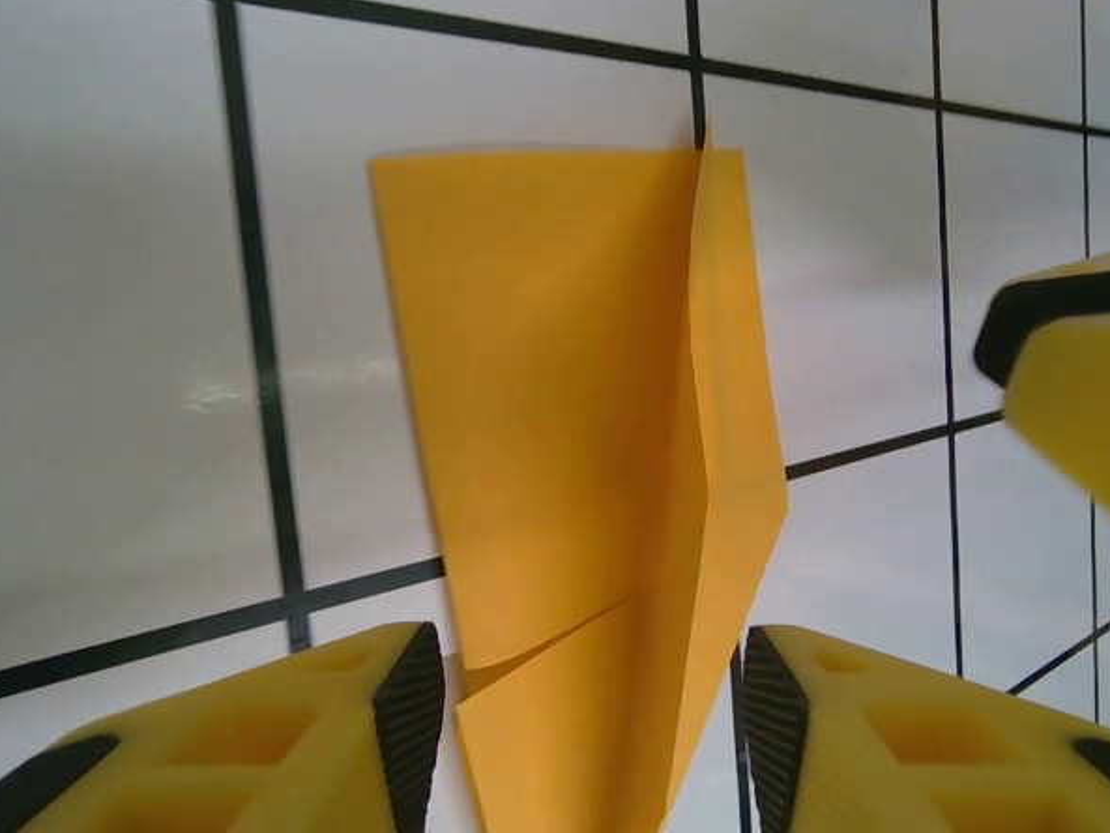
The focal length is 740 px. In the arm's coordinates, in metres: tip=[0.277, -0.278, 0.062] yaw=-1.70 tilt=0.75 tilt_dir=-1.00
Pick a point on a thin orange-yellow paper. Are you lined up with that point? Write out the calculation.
Thin orange-yellow paper: at (575, 294)
Where the gripper would land, going straight down: (424, 570)
Gap right in the picture ≈ 0.031 m
Gap up in the picture ≈ 0.052 m
Picture right, in the arm's axes = (cos(yaw), sin(yaw)) = (cos(-1.70), sin(-1.70)) = (-0.129, -0.992)
Picture up, in the arm's axes = (-sin(yaw), cos(yaw)) = (0.992, -0.129)
Move = gap right × picture right + gap up × picture up = 0.031 × (-0.129, -0.992) + 0.052 × (0.992, -0.129) = (0.048, -0.037) m
Goal = tip + move = (0.277, -0.278) + (0.048, -0.037) = (0.325, -0.315) m
Length of the move = √(0.048² + (-0.037)²) = 0.061 m
Lined up (within 0.02 m)? 0.061 ≥ 0.02, so no
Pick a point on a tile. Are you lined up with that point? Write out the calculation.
Tile: at (841, 169)
Where the gripper would land, going straight down: (424, 570)
Gap right in the picture ≈ 0.117 m
Gap up in the picture ≈ 0.093 m
Picture right, in the arm's axes = (cos(yaw), sin(yaw)) = (cos(-1.70), sin(-1.70)) = (-0.129, -0.992)
Picture up, in the arm's axes = (-sin(yaw), cos(yaw)) = (0.992, -0.129)
Move = gap right × picture right + gap up × picture up = 0.117 × (-0.129, -0.992) + 0.093 × (0.992, -0.129) = (0.077, -0.128) m
Goal = tip + move = (0.277, -0.278) + (0.077, -0.128) = (0.354, -0.406) m
Length of the move = √(0.077² + (-0.128)²) = 0.149 m
Lined up (within 0.02 m)? 0.149 ≥ 0.02, so no
